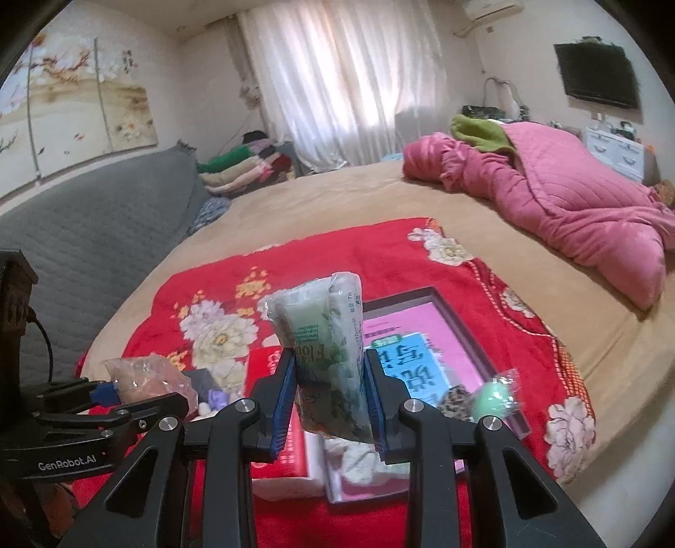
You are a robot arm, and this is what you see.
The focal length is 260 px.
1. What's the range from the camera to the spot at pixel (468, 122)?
841 millimetres
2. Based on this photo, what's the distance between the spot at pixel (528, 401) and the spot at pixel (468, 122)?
1105 millimetres
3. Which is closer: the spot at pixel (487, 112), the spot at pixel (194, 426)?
the spot at pixel (194, 426)
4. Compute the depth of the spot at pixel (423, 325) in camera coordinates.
400 millimetres
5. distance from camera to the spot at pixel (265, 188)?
1737 millimetres
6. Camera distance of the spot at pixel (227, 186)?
1754 millimetres
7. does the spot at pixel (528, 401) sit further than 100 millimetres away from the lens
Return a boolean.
true
